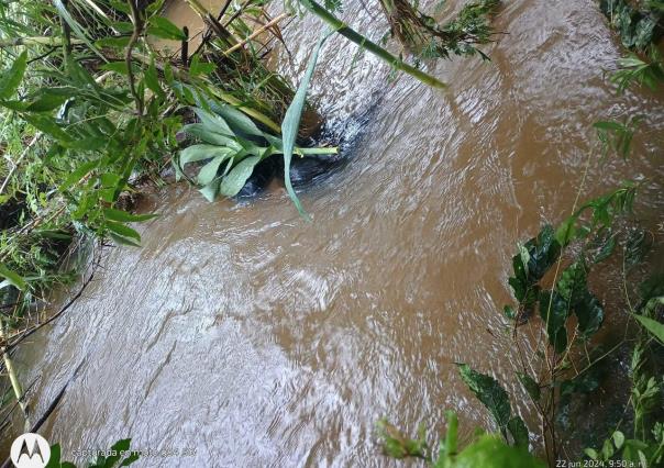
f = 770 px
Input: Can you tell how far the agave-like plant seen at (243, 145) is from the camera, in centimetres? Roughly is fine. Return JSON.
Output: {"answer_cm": 256}
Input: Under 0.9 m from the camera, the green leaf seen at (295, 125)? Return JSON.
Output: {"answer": false}
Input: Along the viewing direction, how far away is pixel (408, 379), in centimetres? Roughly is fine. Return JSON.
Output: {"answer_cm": 199}
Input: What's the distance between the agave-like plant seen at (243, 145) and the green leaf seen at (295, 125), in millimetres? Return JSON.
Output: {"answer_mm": 572}
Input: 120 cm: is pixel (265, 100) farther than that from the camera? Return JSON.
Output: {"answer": true}
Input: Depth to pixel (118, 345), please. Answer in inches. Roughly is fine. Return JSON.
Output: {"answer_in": 105}
